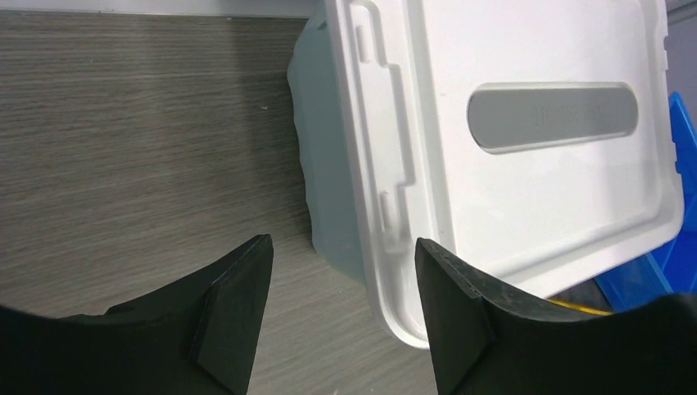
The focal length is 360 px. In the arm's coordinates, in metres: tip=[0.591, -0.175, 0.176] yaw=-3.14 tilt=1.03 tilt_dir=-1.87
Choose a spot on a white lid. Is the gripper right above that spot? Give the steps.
White lid: pixel (504, 100)
Going straight down, the gripper lands at: (259, 236)
Offset right in the image ≈ 0.092 m
Offset up in the image ≈ 0.074 m
Image right, in the arm's axes = (cos(yaw), sin(yaw)) = (cos(-3.14), sin(-3.14)) = (-1.000, -0.002)
Image up, in the arm's axes = (-sin(yaw), cos(yaw)) = (0.002, -1.000)
Move = offset right × image right + offset up × image up = 0.092 × (-1.000, -0.002) + 0.074 × (0.002, -1.000) = (-0.092, -0.074) m
New position = tip + move = (0.591, -0.175) + (-0.092, -0.074) = (0.499, -0.249) m
Length of the move = √((-0.092)² + (-0.074)²) = 0.118 m
Lined up (within 0.02 m)? 0.118 ≥ 0.02, so no
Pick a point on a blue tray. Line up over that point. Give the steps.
Blue tray: pixel (659, 273)
Going straight down, the gripper lands at: (259, 236)
Offset right in the image ≈ 0.442 m
Offset up in the image ≈ -0.045 m
Image right, in the arm's axes = (cos(yaw), sin(yaw)) = (cos(-3.14), sin(-3.14)) = (-1.000, -0.002)
Image up, in the arm's axes = (-sin(yaw), cos(yaw)) = (0.002, -1.000)
Move = offset right × image right + offset up × image up = 0.442 × (-1.000, -0.002) + (-0.045) × (0.002, -1.000) = (-0.442, 0.044) m
New position = tip + move = (0.591, -0.175) + (-0.442, 0.044) = (0.149, -0.131) m
Length of the move = √((-0.442)² + 0.044²) = 0.444 m
Lined up to begin with (within 0.02 m)? 0.444 ≥ 0.02, so no
